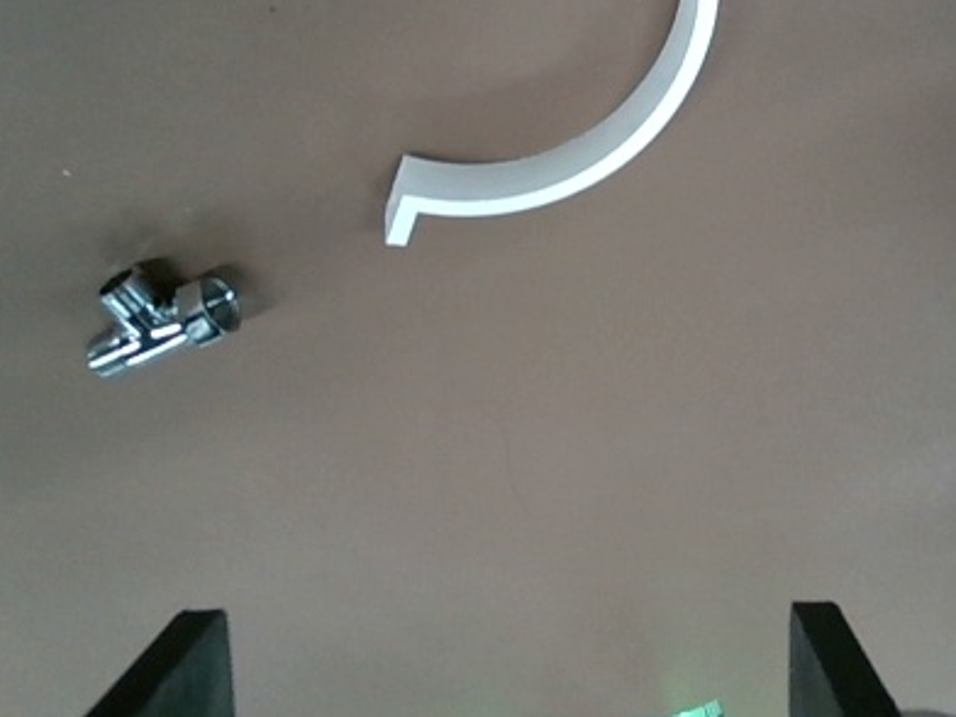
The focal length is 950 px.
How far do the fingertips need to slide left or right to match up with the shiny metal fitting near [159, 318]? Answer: It's 15 centimeters to the left.
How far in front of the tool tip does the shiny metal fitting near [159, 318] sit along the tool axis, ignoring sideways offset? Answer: 20 centimeters.
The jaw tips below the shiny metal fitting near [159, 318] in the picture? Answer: Yes.
